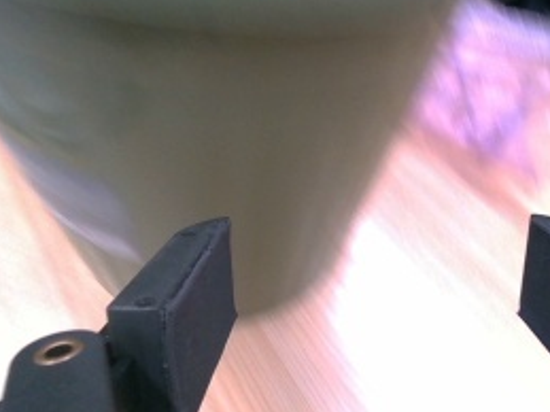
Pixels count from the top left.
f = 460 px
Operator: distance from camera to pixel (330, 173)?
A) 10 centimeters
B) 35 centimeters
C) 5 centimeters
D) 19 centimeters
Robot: D
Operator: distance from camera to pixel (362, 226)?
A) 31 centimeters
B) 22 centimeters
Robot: A
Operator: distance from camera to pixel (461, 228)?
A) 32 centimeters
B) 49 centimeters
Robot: A
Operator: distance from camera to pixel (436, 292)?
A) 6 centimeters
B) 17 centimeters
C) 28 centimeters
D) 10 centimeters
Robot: C
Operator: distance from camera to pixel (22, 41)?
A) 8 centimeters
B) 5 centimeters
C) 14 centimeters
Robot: C
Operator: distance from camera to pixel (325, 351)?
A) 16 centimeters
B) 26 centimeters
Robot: B
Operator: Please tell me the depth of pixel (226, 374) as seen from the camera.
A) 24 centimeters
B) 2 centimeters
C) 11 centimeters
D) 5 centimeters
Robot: A
